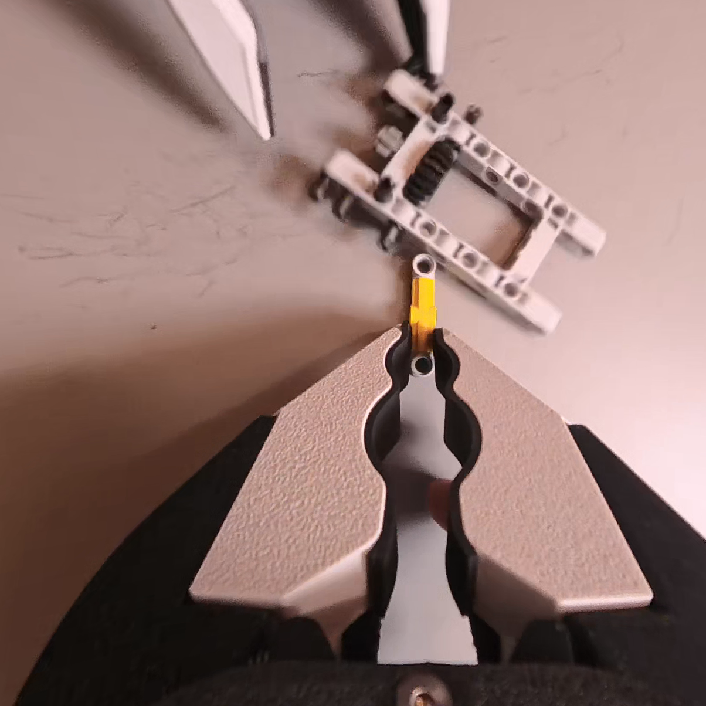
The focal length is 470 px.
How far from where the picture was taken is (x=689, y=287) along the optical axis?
152 mm

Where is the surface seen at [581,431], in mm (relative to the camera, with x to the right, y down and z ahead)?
(45, 16, 86)

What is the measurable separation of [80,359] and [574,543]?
15.1 cm

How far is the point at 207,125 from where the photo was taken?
0.545 feet

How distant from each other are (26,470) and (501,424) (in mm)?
144

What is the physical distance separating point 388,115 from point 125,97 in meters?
0.083

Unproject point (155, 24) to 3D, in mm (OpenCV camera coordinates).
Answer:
(-61, -105, 170)

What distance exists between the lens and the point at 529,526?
0.226 feet

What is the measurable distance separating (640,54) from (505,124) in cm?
5.8

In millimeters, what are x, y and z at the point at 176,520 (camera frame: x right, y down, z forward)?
(-26, 27, 78)

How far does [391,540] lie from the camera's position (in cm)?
8.2

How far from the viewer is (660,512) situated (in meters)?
0.067

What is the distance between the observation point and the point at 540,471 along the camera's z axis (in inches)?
3.07

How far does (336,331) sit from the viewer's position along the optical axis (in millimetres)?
158

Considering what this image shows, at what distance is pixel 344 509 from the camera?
76 millimetres

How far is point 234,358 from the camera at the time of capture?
6.23 inches
